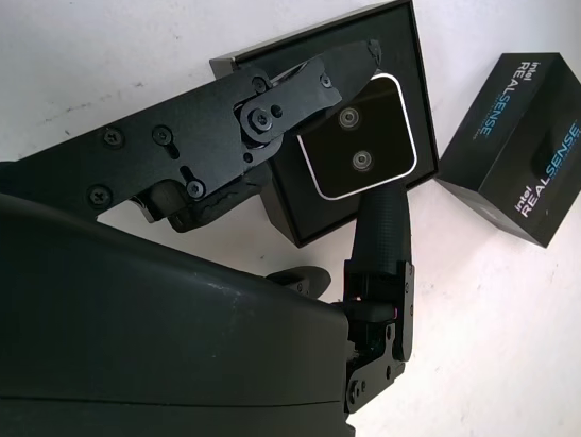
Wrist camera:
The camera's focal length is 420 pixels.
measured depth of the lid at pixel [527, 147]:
24 cm
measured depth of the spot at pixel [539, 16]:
26 cm
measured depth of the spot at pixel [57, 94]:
17 cm
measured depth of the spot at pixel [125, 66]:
18 cm
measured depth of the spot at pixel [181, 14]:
18 cm
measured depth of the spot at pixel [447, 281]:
30 cm
